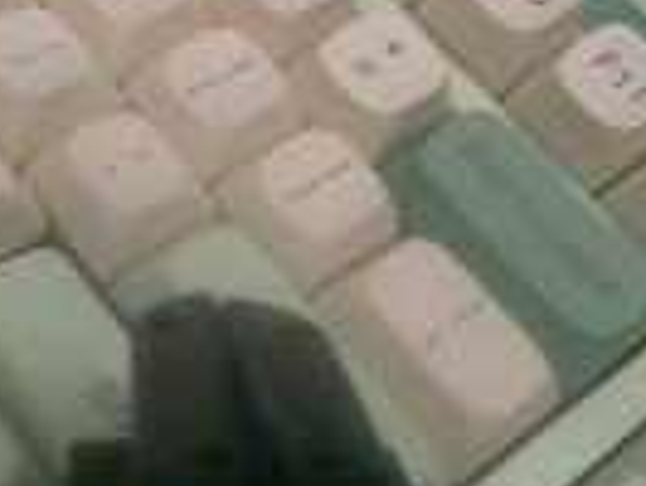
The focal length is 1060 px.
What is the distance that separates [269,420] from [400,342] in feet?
0.14

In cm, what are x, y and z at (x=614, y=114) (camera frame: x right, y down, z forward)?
(3.7, -1.6, 14.8)

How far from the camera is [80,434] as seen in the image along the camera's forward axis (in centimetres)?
10.0

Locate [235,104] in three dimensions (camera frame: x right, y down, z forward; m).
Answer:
(-0.011, -0.017, 0.133)

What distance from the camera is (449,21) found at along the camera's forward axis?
155 millimetres

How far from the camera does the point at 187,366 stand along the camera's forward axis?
0.285ft

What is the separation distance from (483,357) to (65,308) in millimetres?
47

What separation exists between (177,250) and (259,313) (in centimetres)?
2.5

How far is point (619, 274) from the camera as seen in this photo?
5.29 inches

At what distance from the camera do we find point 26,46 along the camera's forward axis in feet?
0.42

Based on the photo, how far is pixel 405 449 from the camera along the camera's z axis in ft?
0.38

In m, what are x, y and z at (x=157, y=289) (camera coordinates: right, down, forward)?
(-0.019, 0.005, 0.117)

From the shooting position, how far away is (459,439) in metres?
0.12

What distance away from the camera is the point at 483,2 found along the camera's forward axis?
6.04 inches

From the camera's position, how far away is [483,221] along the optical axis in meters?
0.13

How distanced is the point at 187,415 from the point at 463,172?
0.07 meters
